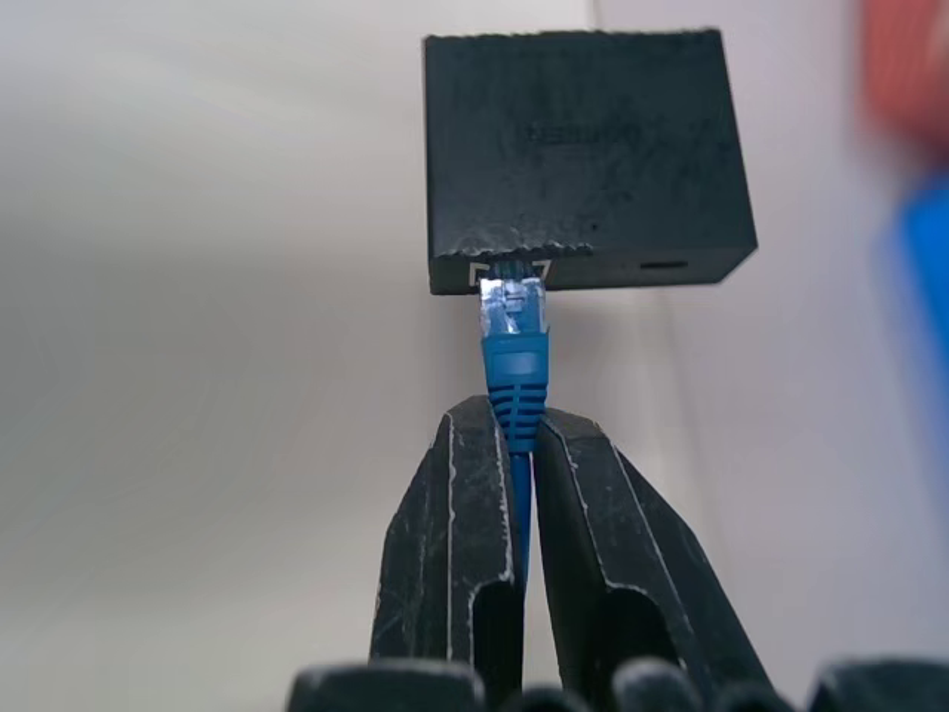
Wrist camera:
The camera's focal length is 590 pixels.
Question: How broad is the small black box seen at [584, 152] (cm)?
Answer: Approximately 5.4 cm.

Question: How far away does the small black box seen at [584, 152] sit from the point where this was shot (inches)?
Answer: I'd say 3.9 in.

